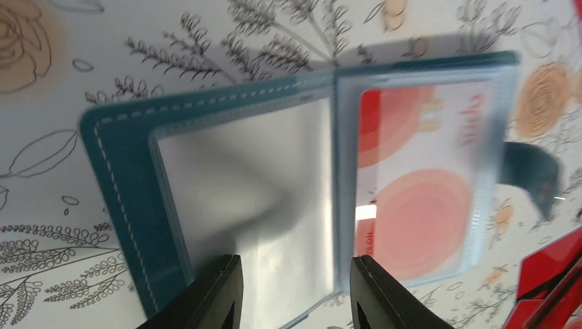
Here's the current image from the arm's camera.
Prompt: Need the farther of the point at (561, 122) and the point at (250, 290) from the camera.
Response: The point at (561, 122)

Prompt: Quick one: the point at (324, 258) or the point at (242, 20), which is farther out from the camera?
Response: The point at (324, 258)

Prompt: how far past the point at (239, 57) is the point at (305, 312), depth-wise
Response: ~45 mm

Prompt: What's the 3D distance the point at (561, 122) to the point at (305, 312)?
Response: ~172 mm

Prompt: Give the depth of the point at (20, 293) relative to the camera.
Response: ~94 mm

